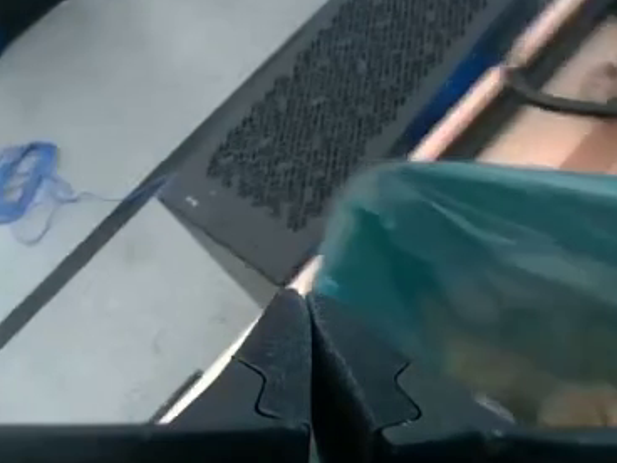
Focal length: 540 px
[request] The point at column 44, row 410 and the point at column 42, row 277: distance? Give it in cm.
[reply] 37.3
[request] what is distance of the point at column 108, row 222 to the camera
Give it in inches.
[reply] 58.8
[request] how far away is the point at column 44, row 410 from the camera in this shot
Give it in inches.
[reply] 49.9
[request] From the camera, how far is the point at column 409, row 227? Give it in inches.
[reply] 8.2
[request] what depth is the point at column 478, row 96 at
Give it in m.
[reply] 0.462
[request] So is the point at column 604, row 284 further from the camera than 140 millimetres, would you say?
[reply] Yes.
